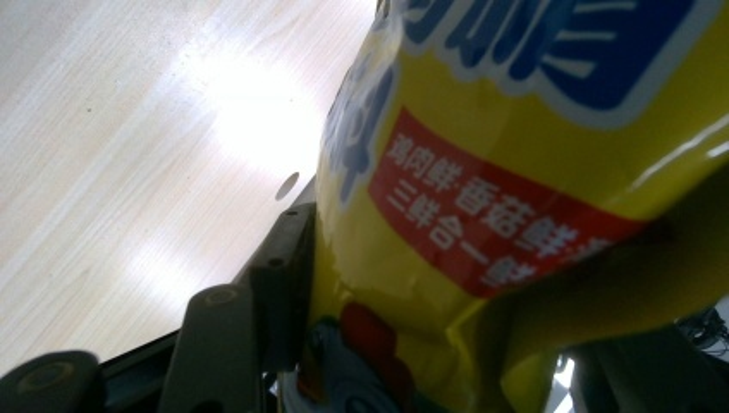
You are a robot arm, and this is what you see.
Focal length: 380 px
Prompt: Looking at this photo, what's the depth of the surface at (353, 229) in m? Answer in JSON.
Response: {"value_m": 0.07}

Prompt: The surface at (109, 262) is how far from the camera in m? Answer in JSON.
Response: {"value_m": 0.29}

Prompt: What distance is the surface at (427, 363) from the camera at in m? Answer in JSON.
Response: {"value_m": 0.06}

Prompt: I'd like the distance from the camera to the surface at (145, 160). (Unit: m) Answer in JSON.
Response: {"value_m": 0.24}

